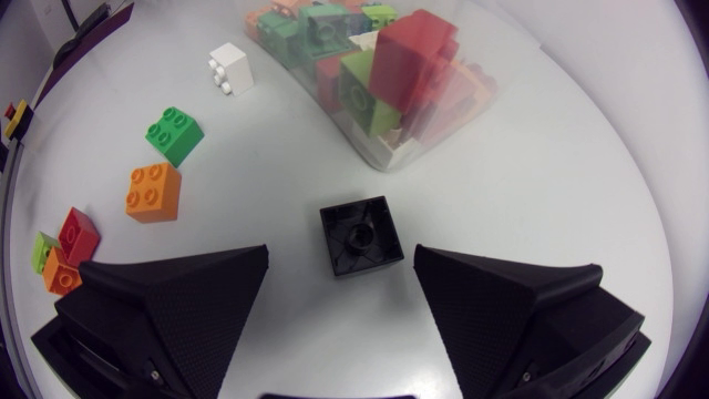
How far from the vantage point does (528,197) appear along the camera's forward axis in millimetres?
148

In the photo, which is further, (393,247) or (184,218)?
(184,218)

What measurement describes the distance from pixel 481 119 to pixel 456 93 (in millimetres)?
104

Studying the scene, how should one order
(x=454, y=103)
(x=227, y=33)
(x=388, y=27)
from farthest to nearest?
(x=227, y=33) → (x=454, y=103) → (x=388, y=27)

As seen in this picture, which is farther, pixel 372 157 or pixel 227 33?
pixel 227 33

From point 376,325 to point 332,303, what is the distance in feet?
0.081

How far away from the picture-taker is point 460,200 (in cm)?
14.5

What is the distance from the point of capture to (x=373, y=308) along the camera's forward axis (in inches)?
4.57

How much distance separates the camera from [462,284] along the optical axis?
68mm

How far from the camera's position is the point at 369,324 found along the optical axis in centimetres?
11.3

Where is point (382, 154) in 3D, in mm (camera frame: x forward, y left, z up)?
(130, -20, 17)

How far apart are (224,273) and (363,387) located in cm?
9.2

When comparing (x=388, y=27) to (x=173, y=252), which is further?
(x=173, y=252)

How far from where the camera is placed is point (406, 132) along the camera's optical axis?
0.351ft

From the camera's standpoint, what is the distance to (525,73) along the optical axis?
0.223 metres

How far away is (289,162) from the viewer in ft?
0.495

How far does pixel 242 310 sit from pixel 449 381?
0.371ft

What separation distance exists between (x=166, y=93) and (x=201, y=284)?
0.209 meters

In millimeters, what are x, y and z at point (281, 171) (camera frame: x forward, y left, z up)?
(148, 37, 9)

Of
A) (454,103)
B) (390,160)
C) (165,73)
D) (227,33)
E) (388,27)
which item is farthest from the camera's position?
(227,33)

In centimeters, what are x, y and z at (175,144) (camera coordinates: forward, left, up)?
(13.5, 10.9, 2.7)

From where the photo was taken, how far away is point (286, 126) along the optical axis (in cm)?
16.3

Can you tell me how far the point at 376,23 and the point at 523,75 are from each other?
260 millimetres
